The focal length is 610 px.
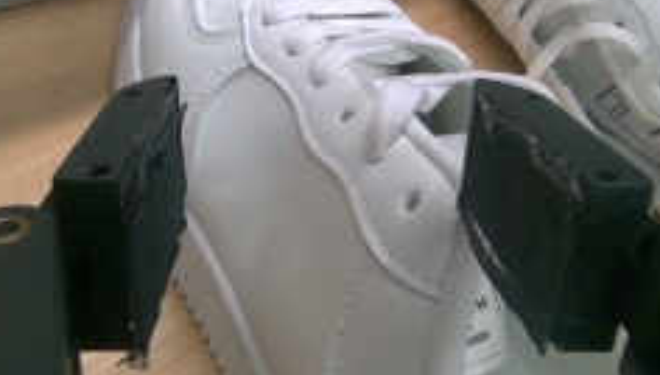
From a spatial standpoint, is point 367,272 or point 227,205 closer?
point 367,272

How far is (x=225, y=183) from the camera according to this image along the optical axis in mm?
162

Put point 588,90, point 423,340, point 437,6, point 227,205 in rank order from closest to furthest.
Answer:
point 423,340 < point 227,205 < point 588,90 < point 437,6

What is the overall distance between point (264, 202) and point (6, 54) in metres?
0.128

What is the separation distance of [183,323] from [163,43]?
8.8 cm

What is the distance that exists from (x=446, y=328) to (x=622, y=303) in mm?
34

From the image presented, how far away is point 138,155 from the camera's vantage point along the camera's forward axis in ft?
0.272

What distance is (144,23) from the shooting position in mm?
196

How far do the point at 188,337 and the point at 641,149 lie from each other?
0.730 feet

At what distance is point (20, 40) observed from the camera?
0.216 metres

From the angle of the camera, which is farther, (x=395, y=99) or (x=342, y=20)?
(x=342, y=20)

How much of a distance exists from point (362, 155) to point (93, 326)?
69 millimetres

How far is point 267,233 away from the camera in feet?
0.495

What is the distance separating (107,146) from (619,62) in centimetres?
23.1

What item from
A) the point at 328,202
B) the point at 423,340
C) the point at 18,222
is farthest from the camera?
the point at 328,202

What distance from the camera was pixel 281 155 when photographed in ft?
0.496

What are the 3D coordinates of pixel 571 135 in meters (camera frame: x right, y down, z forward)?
(0.035, -0.008, 0.090)

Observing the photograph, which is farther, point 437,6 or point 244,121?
point 437,6

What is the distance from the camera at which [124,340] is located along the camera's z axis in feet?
0.267

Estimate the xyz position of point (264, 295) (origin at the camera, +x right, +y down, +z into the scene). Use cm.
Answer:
(-1.6, 2.6, 15.1)

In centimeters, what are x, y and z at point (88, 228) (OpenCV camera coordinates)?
(-3.1, 0.5, 7.6)

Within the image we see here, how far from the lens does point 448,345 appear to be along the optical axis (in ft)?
0.381

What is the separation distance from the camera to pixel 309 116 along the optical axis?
0.487 ft
